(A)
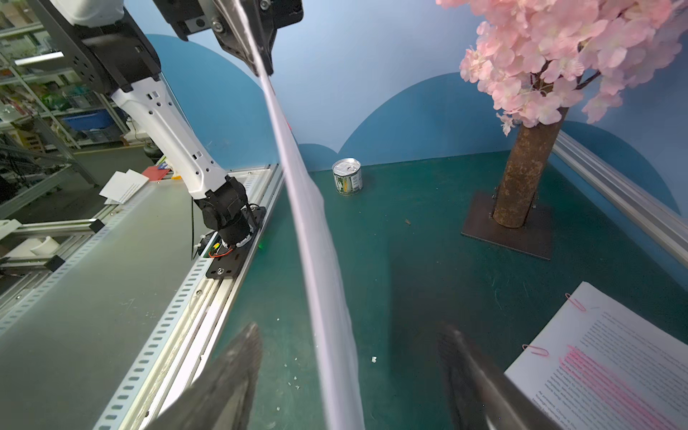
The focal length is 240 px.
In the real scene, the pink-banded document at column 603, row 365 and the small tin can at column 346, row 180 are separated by 20.5 in, point to point.
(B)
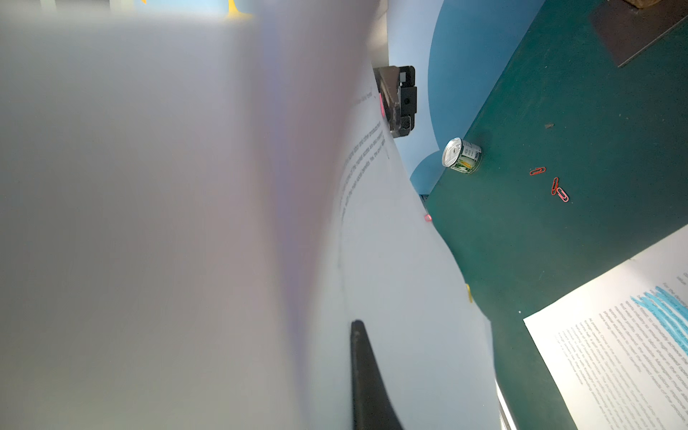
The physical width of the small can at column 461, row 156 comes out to 3.6 in.
